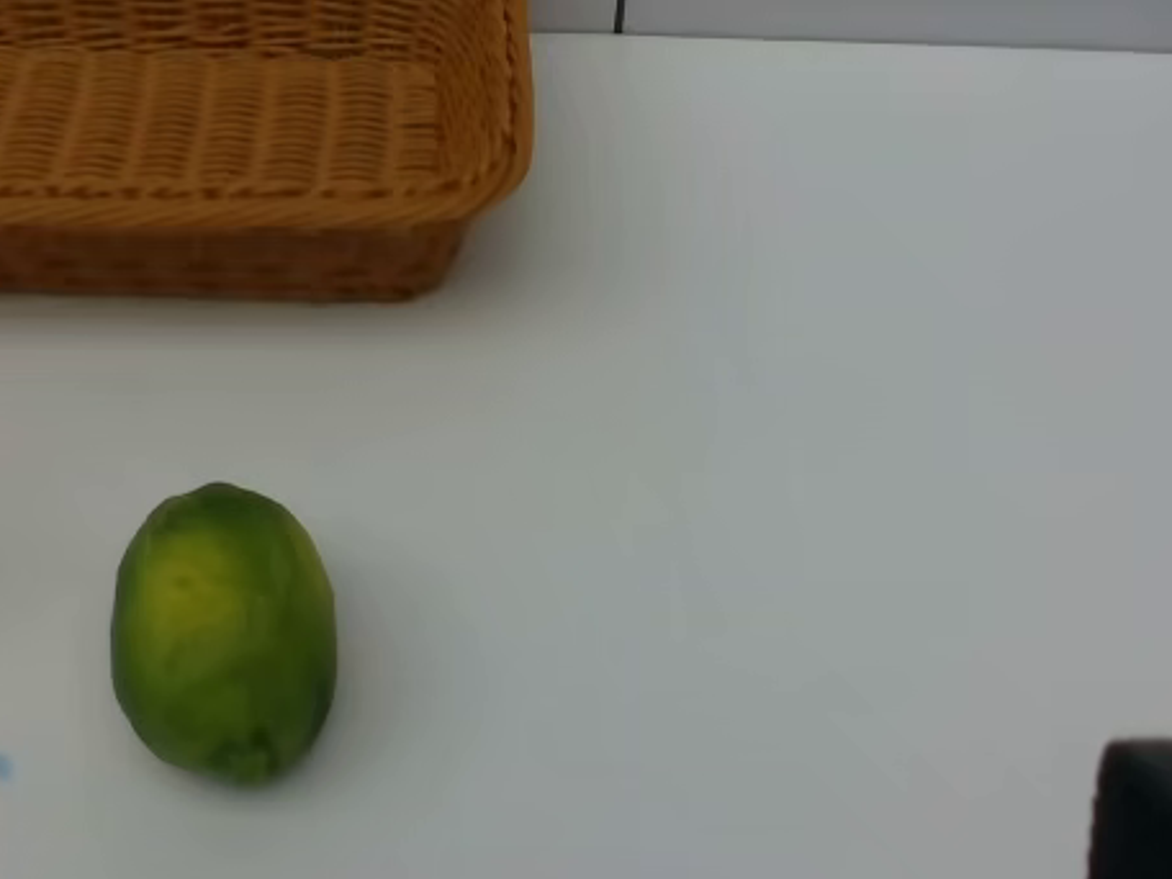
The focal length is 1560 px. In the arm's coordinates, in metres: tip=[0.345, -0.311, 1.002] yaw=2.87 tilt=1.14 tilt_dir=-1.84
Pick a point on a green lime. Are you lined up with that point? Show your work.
Green lime: pixel (224, 630)
Spot straight below the gripper: below the picture
Gap right in the picture ≈ -0.056 m
Gap up in the picture ≈ 0.167 m
Picture right, in the arm's axes = (cos(yaw), sin(yaw)) = (cos(2.87), sin(2.87)) = (-0.963, 0.268)
Picture up, in the arm's axes = (-sin(yaw), cos(yaw)) = (-0.268, -0.963)
Move = gap right · picture right + gap up · picture up = -0.056 · (-0.963, 0.268) + 0.167 · (-0.268, -0.963) = (0.009, -0.176) m
Target = tip + move = (0.345, -0.311) + (0.009, -0.176) = (0.354, -0.487) m
Length of the move = √(0.009² + (-0.176)²) = 0.176 m
Lined up (within 0.02 m)? 0.176 ≥ 0.02, so no
